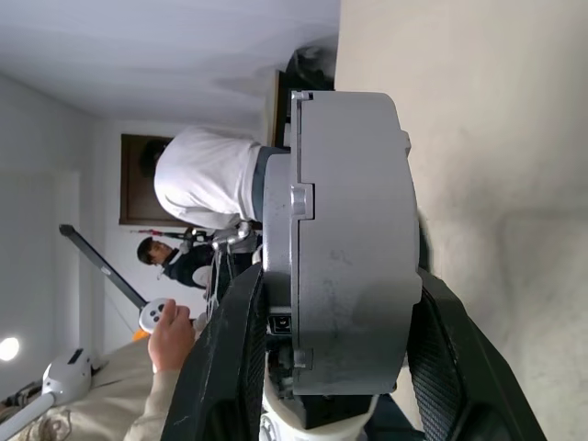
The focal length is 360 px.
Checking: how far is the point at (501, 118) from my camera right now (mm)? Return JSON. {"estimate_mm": 227}
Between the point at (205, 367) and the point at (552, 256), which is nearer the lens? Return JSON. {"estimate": "point at (205, 367)"}
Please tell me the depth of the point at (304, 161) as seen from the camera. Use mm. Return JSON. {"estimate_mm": 82}
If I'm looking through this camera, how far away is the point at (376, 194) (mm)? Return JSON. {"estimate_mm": 77}
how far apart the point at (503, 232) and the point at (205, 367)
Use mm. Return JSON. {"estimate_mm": 219}
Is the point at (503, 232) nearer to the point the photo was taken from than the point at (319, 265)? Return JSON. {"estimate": false}
